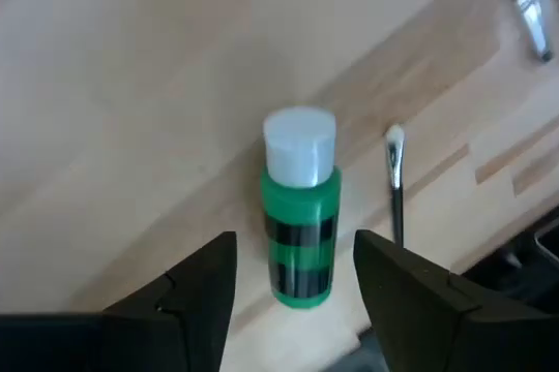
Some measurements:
From the hand camera's perspective, the white cap is offset from the gripper centerline by three centimetres up.
Relative to the gripper, the thin brush is on the right.
The straight-line distance between the gripper tips and the green paint bottle is two centimetres.
The gripper's remaining advance to be level with the thin brush is eight centimetres.
